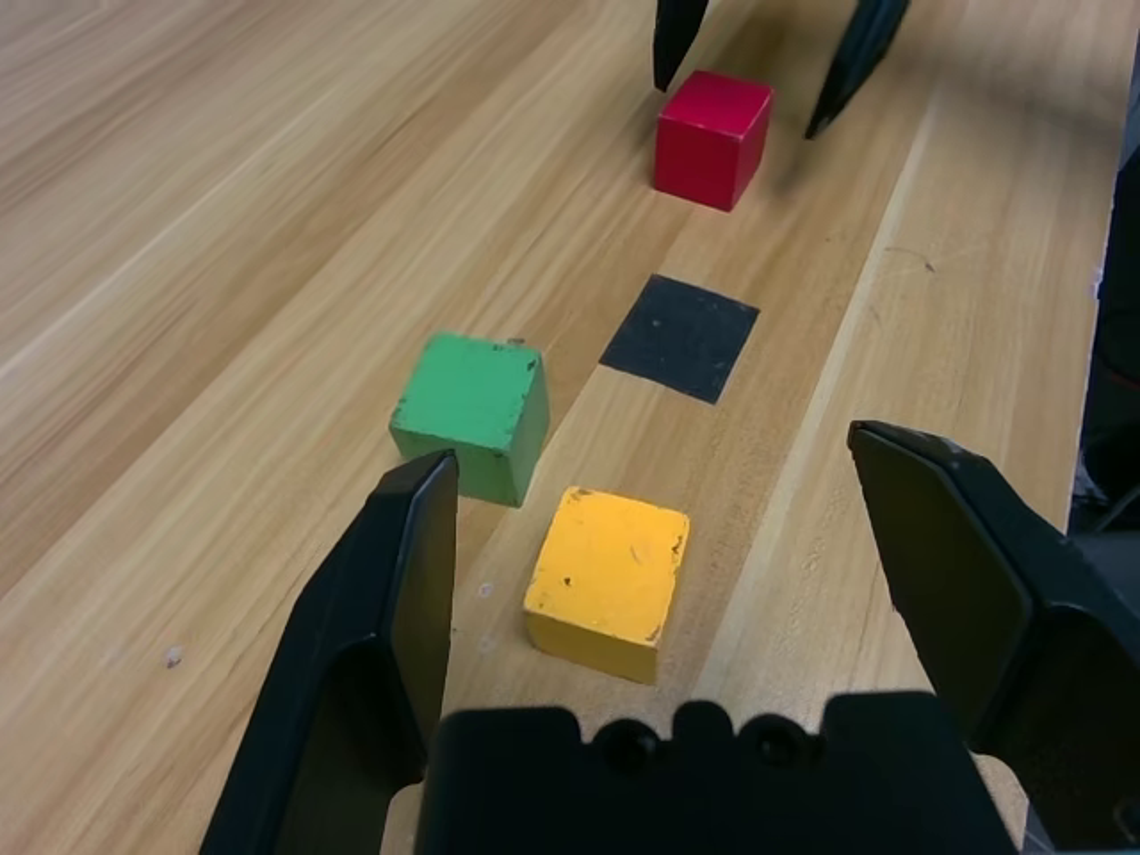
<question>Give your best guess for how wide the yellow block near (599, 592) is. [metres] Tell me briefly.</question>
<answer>The span of the yellow block near (599, 592) from edge to edge is 0.037m.</answer>
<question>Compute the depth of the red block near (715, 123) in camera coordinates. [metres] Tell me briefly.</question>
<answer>The red block near (715, 123) appears at a camera distance of 0.303m.</answer>
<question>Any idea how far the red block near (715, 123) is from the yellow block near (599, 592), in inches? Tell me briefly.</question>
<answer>The Euclidean distance from the red block near (715, 123) to the yellow block near (599, 592) measures 8.5in.</answer>
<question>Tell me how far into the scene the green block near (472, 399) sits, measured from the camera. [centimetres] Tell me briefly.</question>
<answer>The distance from the camera to the green block near (472, 399) is 22.8cm.</answer>
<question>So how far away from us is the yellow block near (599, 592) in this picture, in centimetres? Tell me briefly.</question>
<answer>Seen from the camera, the yellow block near (599, 592) lies at a depth of 19.1cm.</answer>
